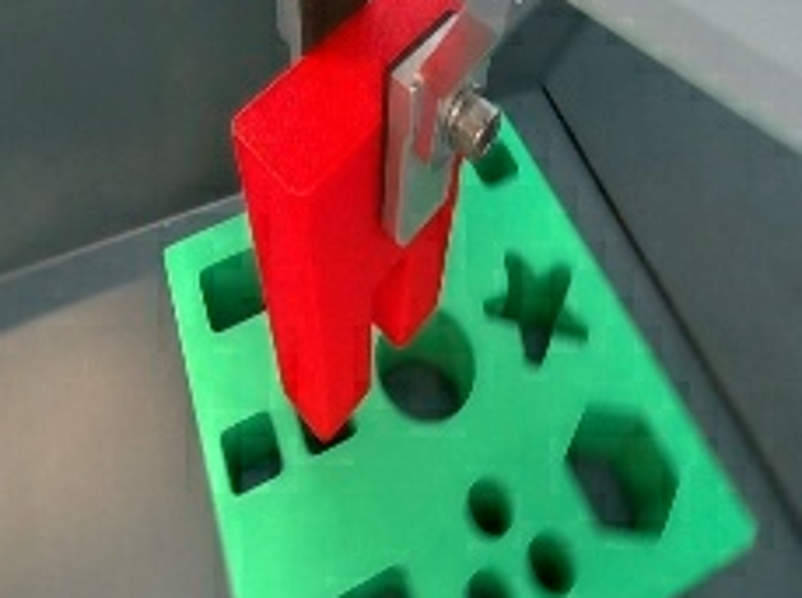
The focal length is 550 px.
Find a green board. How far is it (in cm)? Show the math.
Pixel: (516, 484)
Edges: (218, 515), (660, 369)
Size in pixels = sqrt((660 - 218)**2 + (515 - 369)**2) = 465 px
Physical size ~ 23.1 cm
Distance = focal length * physical size / size in pixels = 550 * 23.1 / 465 = 27.3 cm
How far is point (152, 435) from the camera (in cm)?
32.5
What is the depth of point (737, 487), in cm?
30.6
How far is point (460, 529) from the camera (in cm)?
25.2
